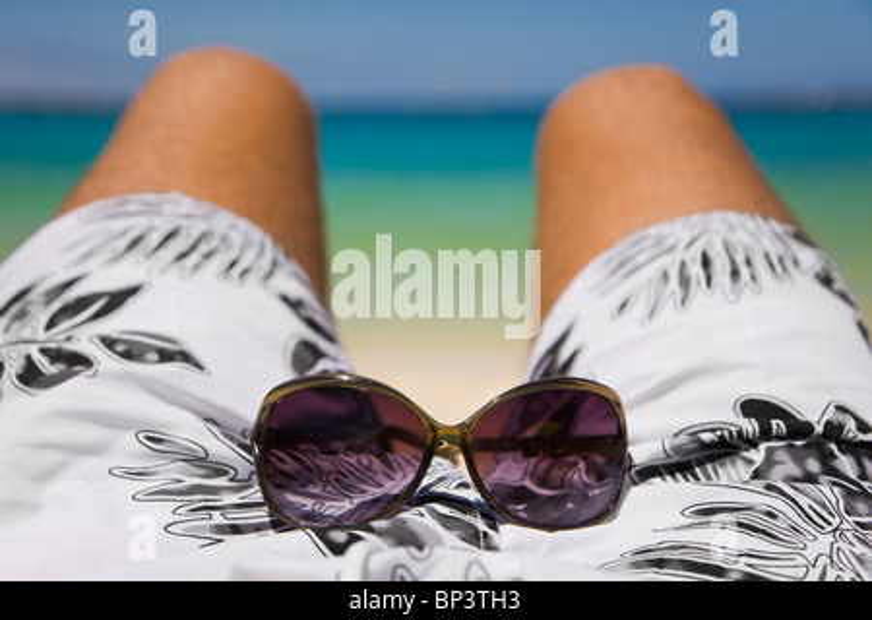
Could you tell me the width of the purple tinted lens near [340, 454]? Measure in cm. 6.5
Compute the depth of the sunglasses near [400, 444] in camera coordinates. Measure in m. 0.577
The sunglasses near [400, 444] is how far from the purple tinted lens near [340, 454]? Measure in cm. 2.4
